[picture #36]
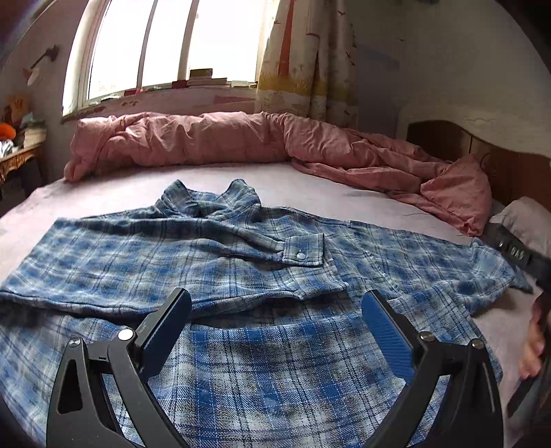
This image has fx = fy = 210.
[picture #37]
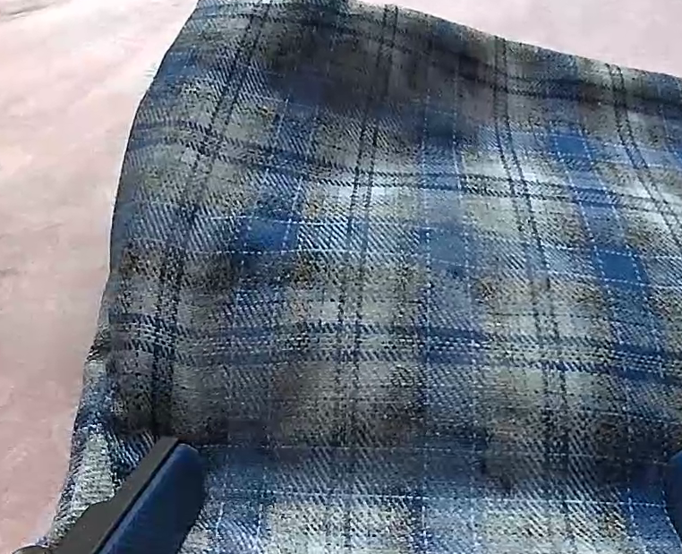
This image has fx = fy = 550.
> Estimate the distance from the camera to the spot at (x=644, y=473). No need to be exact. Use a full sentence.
From the lens, the spot at (x=644, y=473) is about 0.10 m away.
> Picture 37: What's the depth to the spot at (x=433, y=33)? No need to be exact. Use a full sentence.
Along the camera's viewing axis, the spot at (x=433, y=33) is 0.17 m out.
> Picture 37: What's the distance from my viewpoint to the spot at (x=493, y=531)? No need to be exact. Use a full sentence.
The picture puts the spot at (x=493, y=531) at a depth of 0.09 m.
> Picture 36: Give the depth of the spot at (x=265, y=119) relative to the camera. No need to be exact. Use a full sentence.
The scene depth at the spot at (x=265, y=119) is 0.79 m.
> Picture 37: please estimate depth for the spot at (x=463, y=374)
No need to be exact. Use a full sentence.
The scene depth at the spot at (x=463, y=374) is 0.11 m.
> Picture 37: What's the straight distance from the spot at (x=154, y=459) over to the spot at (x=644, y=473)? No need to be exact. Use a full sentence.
The 3D distance between the spot at (x=154, y=459) and the spot at (x=644, y=473) comes to 0.10 m.
